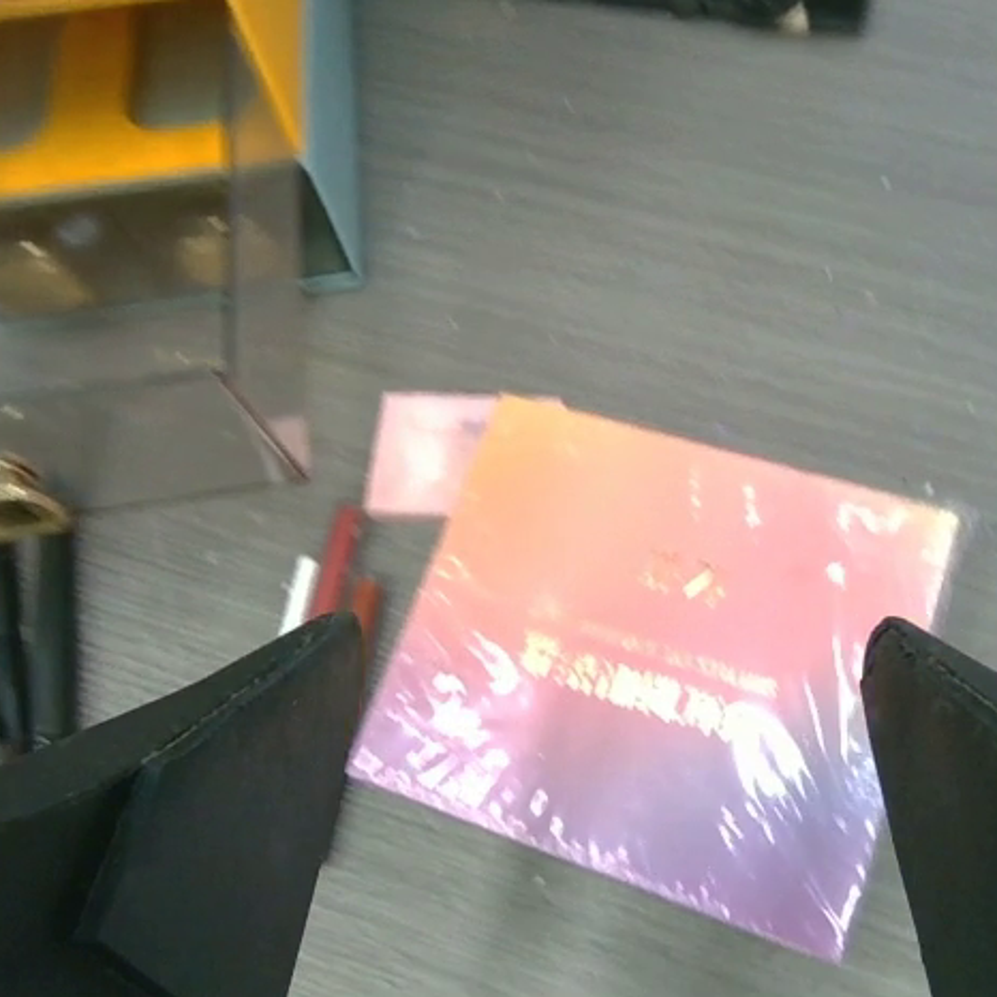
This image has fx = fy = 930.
<question>Looking at a see-through print of this image from the printed side, is the small pink card at (424, 450) to the right or left of the shiny pink palette?
[A] left [B] right</question>
<answer>A</answer>
<question>If the gripper's shell got scuffed by the small pink card at (424, 450), which side, left or right in the camera's view, would the scuff most likely be on?
[A] left [B] right</question>
<answer>A</answer>
<question>Is the shiny pink palette farther from the left or right edge of the photo?
[A] right [B] left</question>
<answer>B</answer>
